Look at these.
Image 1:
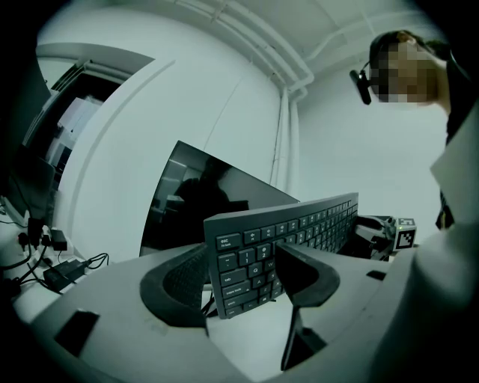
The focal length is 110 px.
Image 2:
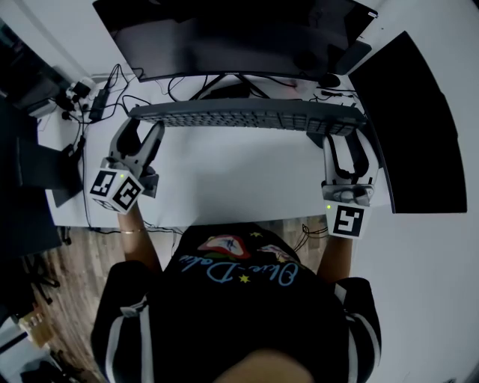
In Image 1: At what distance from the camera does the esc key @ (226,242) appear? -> 8.6 cm
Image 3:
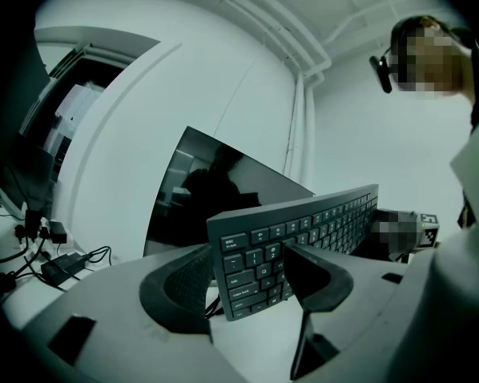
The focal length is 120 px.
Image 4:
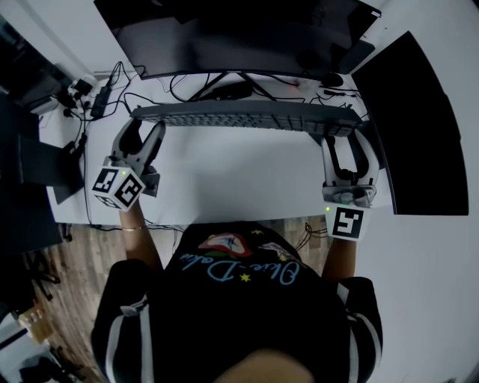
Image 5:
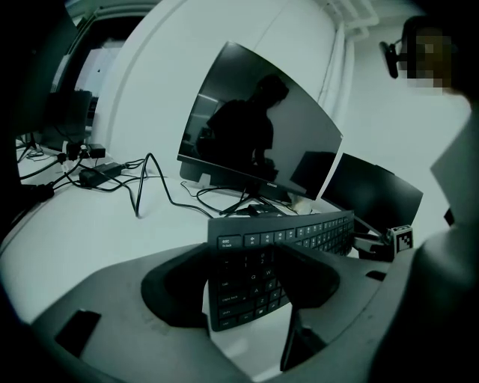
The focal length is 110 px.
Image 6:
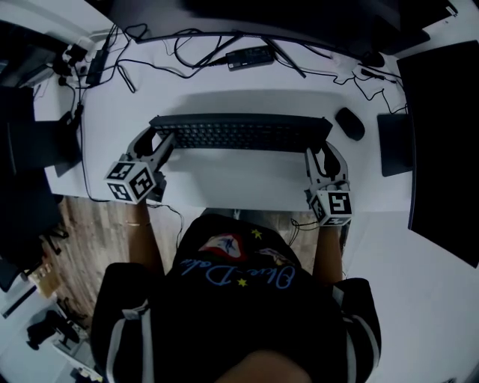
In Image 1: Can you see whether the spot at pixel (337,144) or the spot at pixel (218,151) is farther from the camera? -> the spot at pixel (337,144)
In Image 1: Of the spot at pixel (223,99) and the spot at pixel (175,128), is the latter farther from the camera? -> no
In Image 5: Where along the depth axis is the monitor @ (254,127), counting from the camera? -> 29.2 cm
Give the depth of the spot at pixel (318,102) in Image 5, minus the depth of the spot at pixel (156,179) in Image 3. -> 13.4 cm
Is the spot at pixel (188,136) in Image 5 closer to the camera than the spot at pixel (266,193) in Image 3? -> yes
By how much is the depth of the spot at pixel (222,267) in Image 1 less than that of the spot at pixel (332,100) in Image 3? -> 94.2 cm
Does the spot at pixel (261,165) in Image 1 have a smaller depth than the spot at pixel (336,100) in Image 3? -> yes
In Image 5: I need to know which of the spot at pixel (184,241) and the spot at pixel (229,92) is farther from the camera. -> the spot at pixel (229,92)
